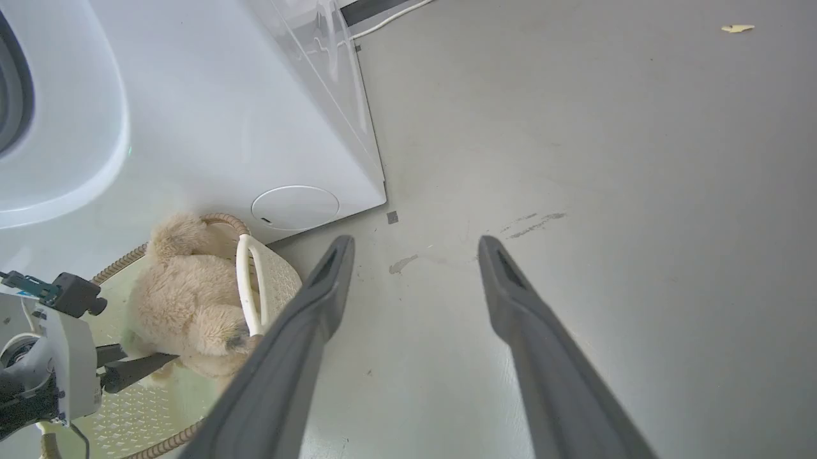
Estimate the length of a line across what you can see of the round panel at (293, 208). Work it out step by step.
Actual size: about 11.6 cm
Edges: (253, 218), (337, 199)
Size in pixels = sqrt((337 - 253)^2 + (218 - 199)^2) = 86 px
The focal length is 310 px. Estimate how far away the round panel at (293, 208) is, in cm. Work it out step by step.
Distance from the camera = focal length * actual size / size in pixels = 310 * 11.6 / 86 = 41.8 cm
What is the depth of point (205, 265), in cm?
33.8
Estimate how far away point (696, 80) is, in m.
0.437
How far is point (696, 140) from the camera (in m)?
0.405
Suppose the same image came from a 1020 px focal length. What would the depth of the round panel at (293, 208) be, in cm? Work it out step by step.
Distance from the camera = focal length * actual size / size in pixels = 1020 * 11.6 / 86 = 137.6 cm
